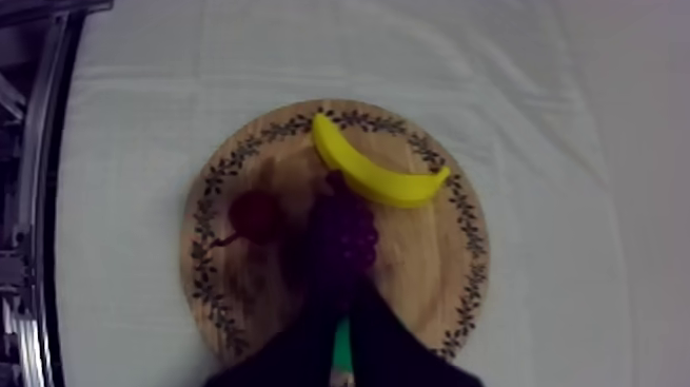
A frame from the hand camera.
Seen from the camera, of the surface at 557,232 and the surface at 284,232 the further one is the surface at 557,232.
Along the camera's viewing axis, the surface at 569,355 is 0.409m out.
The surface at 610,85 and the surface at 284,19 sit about 0.449m from each other.
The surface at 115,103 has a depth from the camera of 0.366m.
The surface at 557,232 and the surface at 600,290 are 0.105m apart.
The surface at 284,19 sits 0.427m from the camera.
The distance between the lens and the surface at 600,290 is 0.436m.
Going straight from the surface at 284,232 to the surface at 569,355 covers 0.361m.
